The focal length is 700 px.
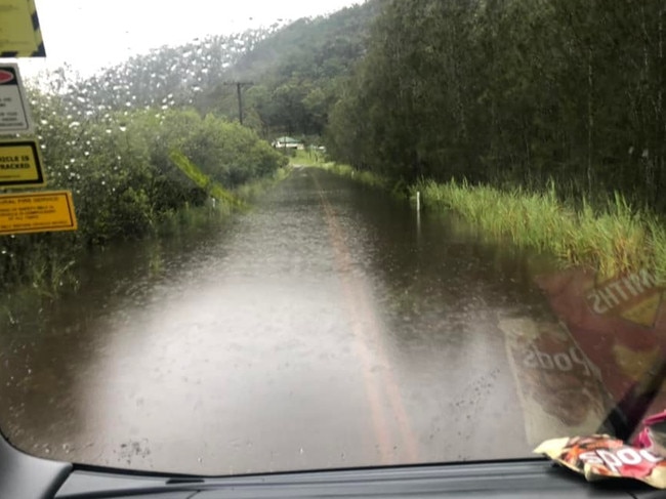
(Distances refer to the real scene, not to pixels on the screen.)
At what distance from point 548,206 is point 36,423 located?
9.61 meters

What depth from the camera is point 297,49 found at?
15344 millimetres

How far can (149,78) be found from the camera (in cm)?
1008

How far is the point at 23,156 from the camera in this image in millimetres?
3104

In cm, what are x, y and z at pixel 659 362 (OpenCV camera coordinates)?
(242, 84, 522)

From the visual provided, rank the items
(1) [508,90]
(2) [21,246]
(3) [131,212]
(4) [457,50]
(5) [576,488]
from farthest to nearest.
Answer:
(4) [457,50], (1) [508,90], (3) [131,212], (2) [21,246], (5) [576,488]

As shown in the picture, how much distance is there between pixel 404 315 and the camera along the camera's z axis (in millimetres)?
7711

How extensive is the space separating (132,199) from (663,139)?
7.55 metres

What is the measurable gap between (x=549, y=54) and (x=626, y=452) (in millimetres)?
10870

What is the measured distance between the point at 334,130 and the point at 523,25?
1497 cm

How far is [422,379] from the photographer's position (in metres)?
5.46

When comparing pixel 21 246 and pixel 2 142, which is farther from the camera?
pixel 21 246

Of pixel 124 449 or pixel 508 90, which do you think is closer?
pixel 124 449

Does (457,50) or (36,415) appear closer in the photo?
(36,415)

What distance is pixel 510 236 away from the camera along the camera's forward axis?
13.2m

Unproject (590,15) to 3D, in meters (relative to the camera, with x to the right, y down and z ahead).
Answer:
(3.68, -3.34, 10.04)

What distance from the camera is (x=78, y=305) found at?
8531 millimetres

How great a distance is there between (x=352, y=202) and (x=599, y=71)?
14.6 meters

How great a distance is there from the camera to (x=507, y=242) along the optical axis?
41.9ft

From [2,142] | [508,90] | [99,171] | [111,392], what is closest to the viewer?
[2,142]

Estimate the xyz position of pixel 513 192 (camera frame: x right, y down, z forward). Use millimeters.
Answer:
(3929, -1247, 15273)

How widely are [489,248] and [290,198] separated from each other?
52.3 feet

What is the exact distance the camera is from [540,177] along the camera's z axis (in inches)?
558
